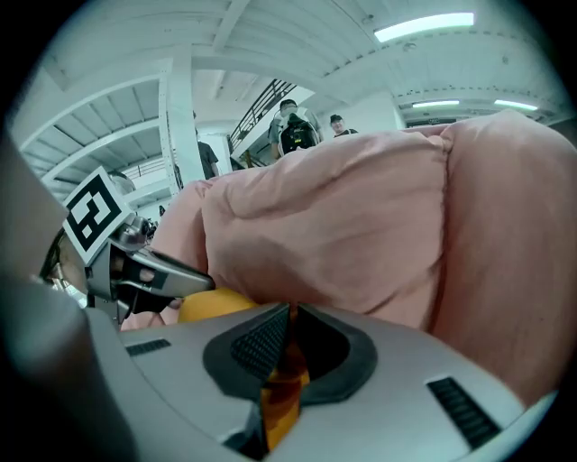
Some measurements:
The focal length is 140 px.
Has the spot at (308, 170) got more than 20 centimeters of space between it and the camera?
no
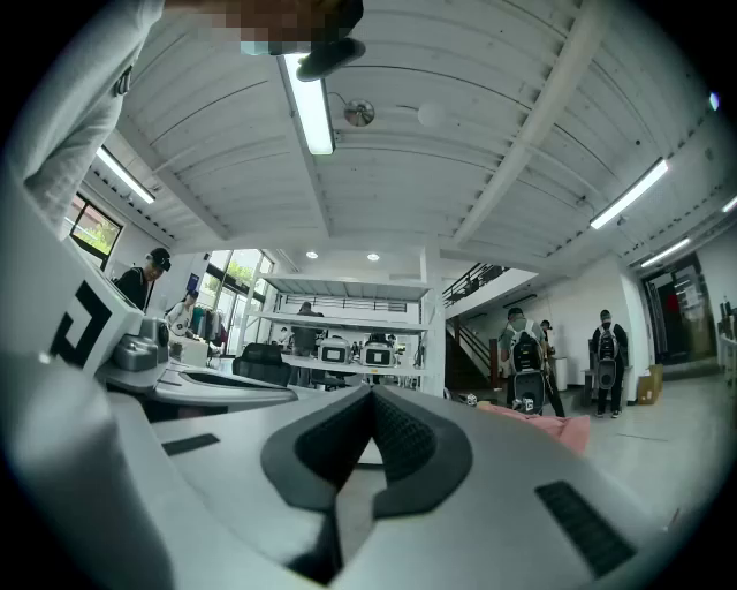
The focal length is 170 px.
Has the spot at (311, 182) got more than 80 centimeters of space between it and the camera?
yes
